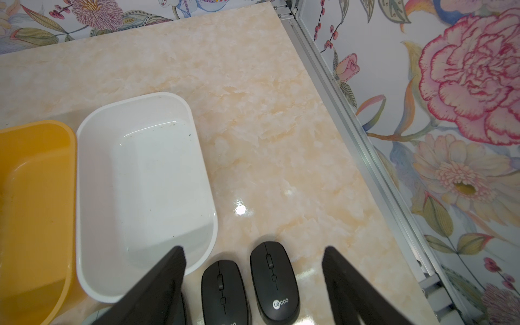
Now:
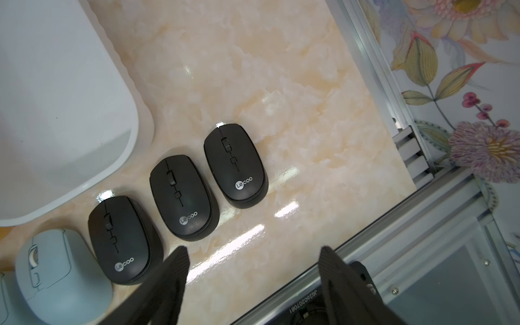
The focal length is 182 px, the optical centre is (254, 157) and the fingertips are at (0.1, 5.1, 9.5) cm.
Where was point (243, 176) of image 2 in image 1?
[280, 296]
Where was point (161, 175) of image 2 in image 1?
[213, 276]
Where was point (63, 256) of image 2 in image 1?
out of view
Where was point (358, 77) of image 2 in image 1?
[382, 219]
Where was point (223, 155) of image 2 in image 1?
[266, 271]
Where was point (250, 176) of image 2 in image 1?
[286, 297]
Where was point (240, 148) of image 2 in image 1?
[280, 267]
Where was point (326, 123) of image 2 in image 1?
[355, 256]
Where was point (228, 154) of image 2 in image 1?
[270, 271]
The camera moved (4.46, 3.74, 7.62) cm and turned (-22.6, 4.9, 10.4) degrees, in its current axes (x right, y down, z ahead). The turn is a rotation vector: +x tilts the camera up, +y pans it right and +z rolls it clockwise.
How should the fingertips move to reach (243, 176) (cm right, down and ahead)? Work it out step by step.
Match in image 1: (280, 296)
Lens distortion: small
With the camera's turn undone = (280, 296) rotated by (22.6, -4.9, -10.4) degrees = (275, 200)
Parallax in x = 275 - 243 = 32 px
Pixels from centre = 275 - 254 = 21 px
Depth = (focal length * move right - pixels from centre * move ahead) / parallax = (182 * 4.46 - 21 * 7.62) / 32 = (811.72 - 160.02) / 32 = 651.7 / 32 = 20.4 cm
Right of the camera = (x - centre x) * depth / focal length = (243 - 254) * 20.4 / 182 = -1.2 cm
Down from the camera = (y - centre y) * depth / focal length = (176 - 157) * 20.4 / 182 = 2.1 cm
From the fingertips = (right, down, depth) - fingertips = (-1.2, 2.1, 20.4) - (0.1, 5.1, 9.5) = (-1.3, -3.0, 10.9) cm
Between the fingers? no
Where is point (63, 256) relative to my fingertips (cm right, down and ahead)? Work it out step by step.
Match in image 1: out of view, so can't triangulate
Estimated depth ≈ 19.2 cm
Right of the camera ≈ -20.3 cm
Down from the camera ≈ 9.8 cm
From the fingertips = (right, down, depth) - fingertips = (-20.3, 9.8, 19.2) - (0.1, 5.1, 9.5) = (-20.4, 4.7, 9.7) cm
Between the fingers? no
